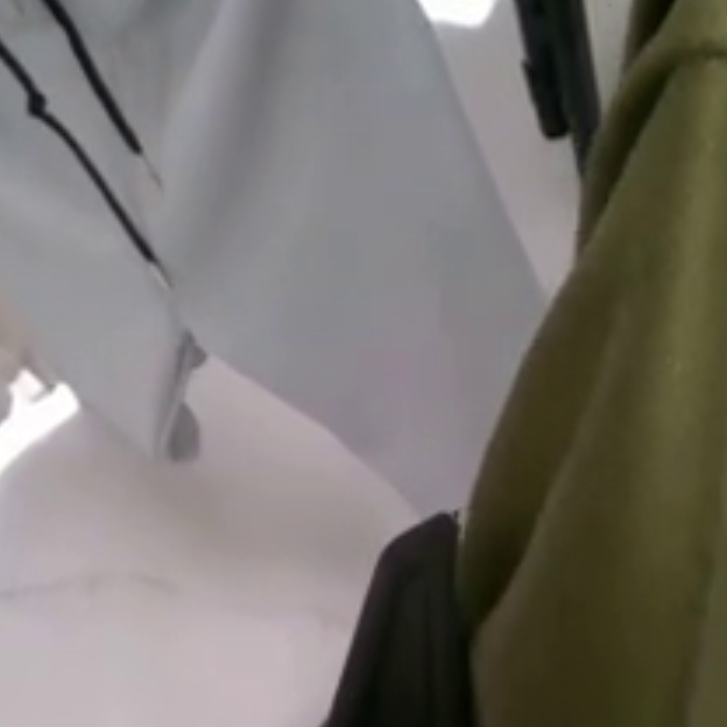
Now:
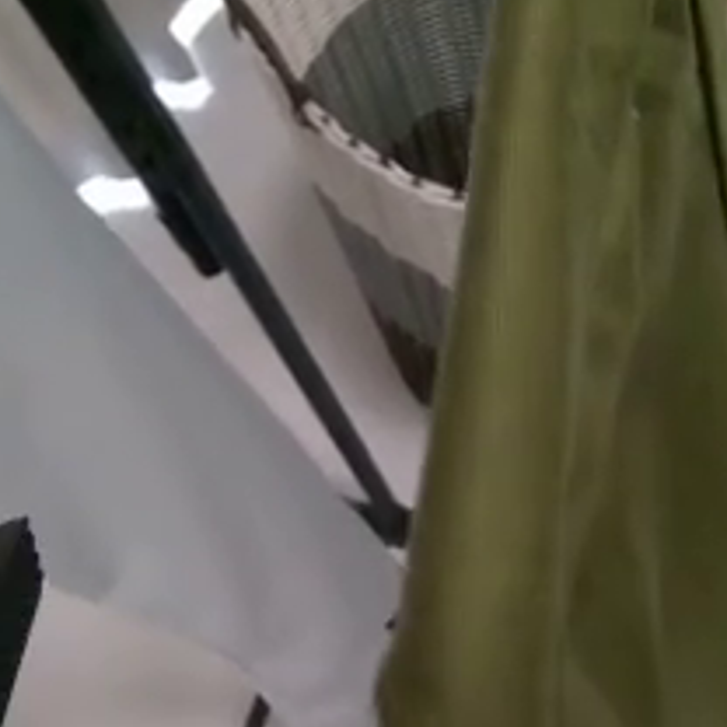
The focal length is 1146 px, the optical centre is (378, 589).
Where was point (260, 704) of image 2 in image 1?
hidden
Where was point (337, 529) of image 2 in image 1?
hidden
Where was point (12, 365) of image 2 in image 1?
[361, 210]
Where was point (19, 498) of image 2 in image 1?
[319, 335]
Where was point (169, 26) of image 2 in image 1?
out of view
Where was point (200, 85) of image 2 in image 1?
out of view
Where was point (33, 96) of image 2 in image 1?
out of view
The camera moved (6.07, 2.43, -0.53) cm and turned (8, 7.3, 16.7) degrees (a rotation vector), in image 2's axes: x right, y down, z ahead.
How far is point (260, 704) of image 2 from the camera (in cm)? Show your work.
Same point in image 1: hidden, so can't triangulate
Estimated depth ≈ 119.0 cm
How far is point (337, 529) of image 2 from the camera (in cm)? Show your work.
Same point in image 1: hidden, so can't triangulate
Estimated depth ≈ 78.7 cm
